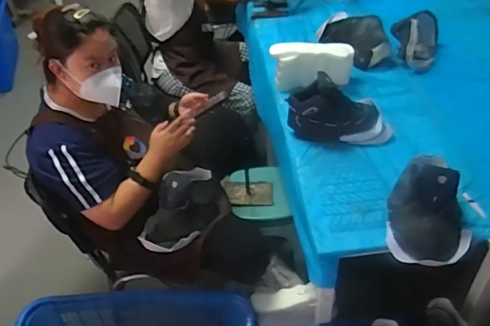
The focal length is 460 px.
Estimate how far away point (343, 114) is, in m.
1.30
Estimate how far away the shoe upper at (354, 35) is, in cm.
170.0
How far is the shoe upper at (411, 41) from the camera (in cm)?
168.6
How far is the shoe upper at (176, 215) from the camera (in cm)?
137.3
